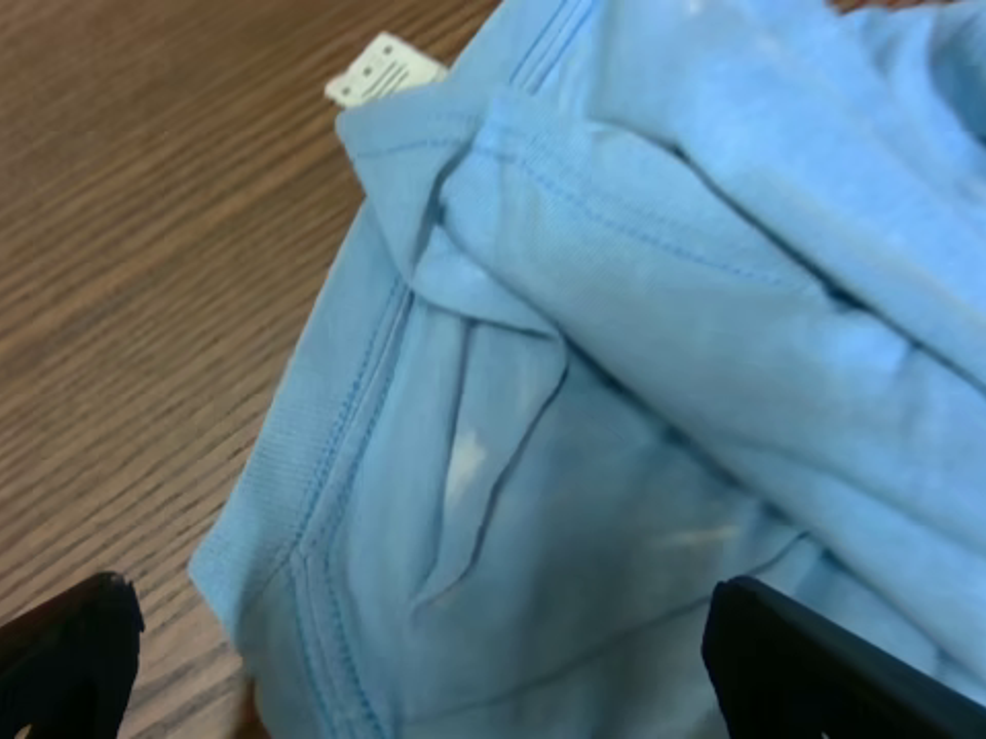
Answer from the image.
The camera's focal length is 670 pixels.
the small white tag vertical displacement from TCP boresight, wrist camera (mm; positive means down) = -70
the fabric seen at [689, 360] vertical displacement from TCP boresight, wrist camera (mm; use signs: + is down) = -14
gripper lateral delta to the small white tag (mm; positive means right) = -8
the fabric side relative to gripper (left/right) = right
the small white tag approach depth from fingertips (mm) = 127
